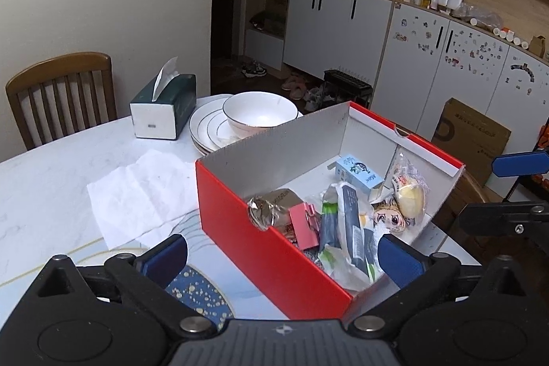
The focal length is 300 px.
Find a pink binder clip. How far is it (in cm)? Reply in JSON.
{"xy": [306, 223], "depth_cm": 32.8}
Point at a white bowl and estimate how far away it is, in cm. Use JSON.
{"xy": [259, 114], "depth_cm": 48.4}
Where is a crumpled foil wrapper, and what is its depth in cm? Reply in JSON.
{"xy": [270, 207], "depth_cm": 34.5}
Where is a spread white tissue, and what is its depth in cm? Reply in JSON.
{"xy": [144, 190], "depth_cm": 39.4}
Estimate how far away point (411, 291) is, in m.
0.072
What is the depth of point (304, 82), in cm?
259.4
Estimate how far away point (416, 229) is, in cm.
39.5
